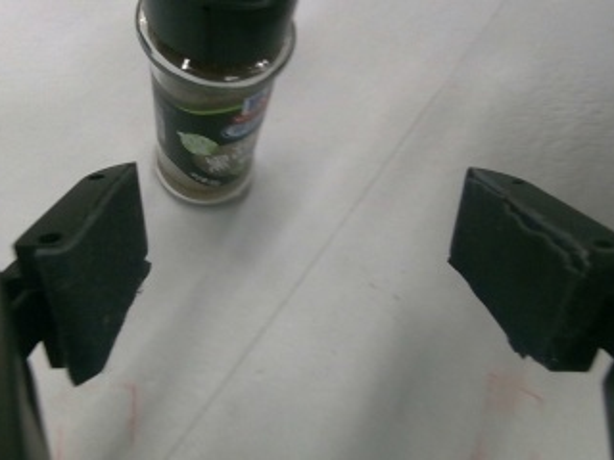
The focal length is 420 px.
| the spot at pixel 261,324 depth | 159 millimeters |
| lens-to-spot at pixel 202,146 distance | 130 millimeters |
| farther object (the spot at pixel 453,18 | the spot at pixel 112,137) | the spot at pixel 453,18 |
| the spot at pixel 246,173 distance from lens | 164 millimeters |
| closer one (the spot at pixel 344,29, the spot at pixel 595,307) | the spot at pixel 595,307 |
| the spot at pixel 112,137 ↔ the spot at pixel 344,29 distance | 140 millimeters |
